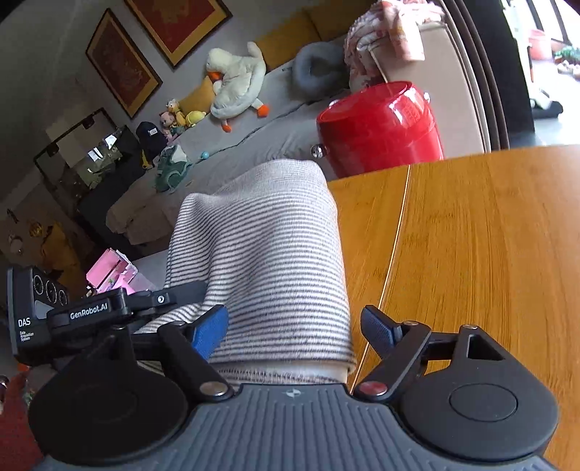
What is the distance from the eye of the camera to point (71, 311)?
0.133 metres

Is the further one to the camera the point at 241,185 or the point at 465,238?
the point at 241,185

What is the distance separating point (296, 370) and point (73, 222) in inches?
114.81

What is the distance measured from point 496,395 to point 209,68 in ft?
6.671

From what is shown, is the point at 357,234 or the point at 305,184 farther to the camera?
the point at 357,234

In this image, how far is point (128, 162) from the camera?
227.5 cm

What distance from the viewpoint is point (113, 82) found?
1853 millimetres

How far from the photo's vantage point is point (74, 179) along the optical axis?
2.038 meters

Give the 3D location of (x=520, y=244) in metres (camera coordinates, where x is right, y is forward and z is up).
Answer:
(0.154, 0.136, 0.001)

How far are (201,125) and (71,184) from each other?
164.5cm

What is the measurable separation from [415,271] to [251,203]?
0.132 meters

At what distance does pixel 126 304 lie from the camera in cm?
14.9

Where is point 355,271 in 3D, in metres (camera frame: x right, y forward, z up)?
(0.049, 0.208, -0.020)

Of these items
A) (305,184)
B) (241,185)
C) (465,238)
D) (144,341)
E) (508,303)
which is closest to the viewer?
(144,341)

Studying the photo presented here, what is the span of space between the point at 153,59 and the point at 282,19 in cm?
118.2

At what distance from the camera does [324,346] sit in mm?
125

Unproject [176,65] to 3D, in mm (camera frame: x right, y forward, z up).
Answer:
(-898, 1601, 1392)

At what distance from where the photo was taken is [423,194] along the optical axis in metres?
0.227

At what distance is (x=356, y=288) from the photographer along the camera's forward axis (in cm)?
19.5

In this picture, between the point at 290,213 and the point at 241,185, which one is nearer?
the point at 290,213

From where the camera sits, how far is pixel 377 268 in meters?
0.198

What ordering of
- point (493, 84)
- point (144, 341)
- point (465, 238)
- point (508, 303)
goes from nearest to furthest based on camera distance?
point (144, 341) → point (508, 303) → point (465, 238) → point (493, 84)

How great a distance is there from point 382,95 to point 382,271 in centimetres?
42.8
